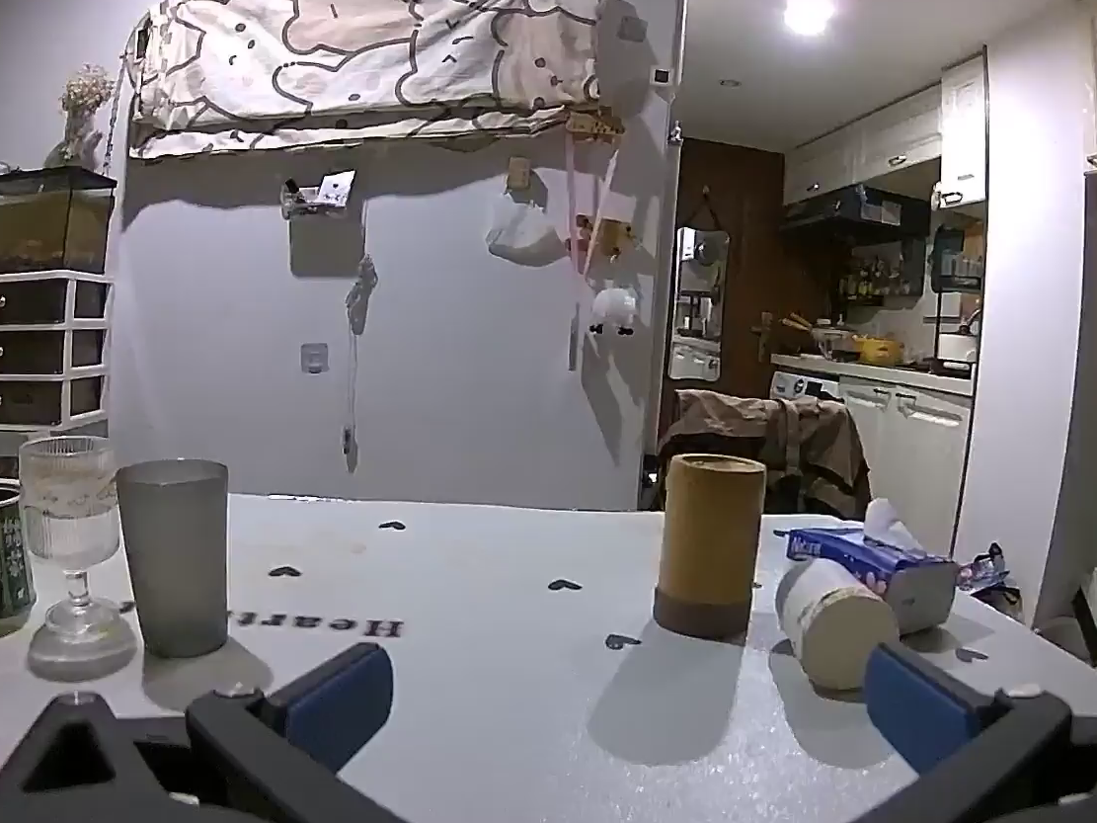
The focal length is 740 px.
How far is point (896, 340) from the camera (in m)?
3.04
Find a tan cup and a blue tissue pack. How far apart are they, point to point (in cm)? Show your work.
Tan cup: at (715, 491), depth ≈ 48.9 cm
Blue tissue pack: at (912, 581), depth ≈ 50.2 cm
Gap in the image plane ≈ 16.2 cm
Depth gap = 50.2 - 48.9 = 1.3 cm
Total distance = √(gap in the image plane² + depth gap²) = √(16.2² + 1.3²) = 16.3 cm
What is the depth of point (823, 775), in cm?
33.5
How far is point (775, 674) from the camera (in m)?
0.45
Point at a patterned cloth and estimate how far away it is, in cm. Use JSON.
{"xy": [331, 50], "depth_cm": 115.2}
